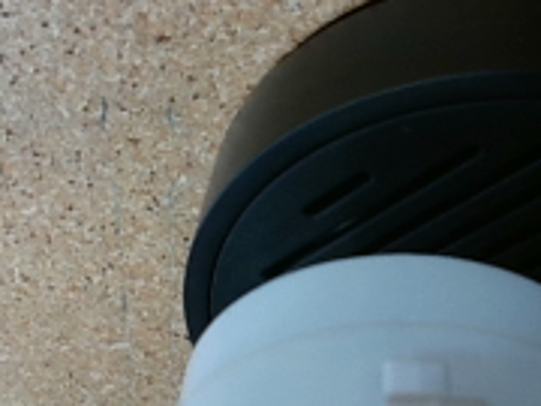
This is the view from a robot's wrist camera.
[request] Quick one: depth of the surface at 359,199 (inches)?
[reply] 5.8 in
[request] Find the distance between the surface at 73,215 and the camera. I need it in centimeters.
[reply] 20.4 cm
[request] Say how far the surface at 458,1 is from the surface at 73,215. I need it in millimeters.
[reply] 100 mm
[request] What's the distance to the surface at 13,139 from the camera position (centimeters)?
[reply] 19.1 cm
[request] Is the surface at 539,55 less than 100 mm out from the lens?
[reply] No
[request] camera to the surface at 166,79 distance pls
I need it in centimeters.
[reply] 17.5 cm
